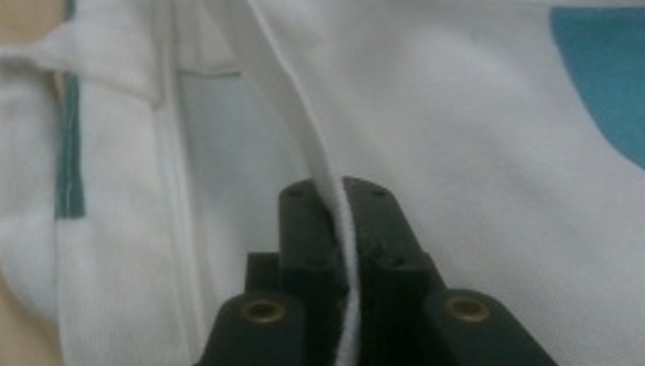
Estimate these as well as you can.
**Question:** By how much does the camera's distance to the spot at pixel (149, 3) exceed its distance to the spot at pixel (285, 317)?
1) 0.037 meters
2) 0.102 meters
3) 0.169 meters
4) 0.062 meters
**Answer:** 2

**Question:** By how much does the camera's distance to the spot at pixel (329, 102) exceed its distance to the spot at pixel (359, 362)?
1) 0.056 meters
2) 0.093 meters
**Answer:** 2

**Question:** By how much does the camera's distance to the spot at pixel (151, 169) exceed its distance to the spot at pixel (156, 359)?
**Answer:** 0.033 meters.

